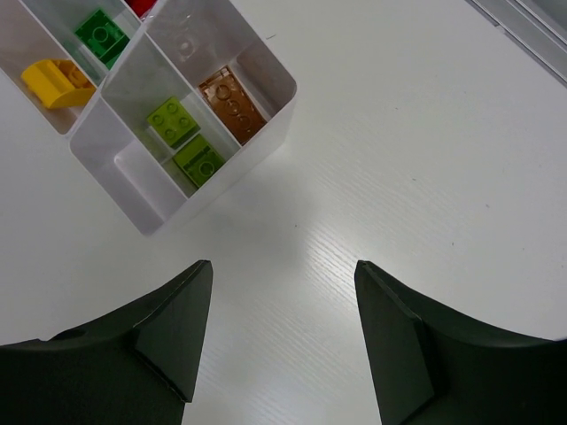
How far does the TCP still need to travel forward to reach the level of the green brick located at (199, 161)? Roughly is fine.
approximately 0.16 m

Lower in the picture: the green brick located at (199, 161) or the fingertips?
the fingertips

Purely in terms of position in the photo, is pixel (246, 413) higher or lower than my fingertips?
lower

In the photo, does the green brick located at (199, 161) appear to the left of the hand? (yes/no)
yes

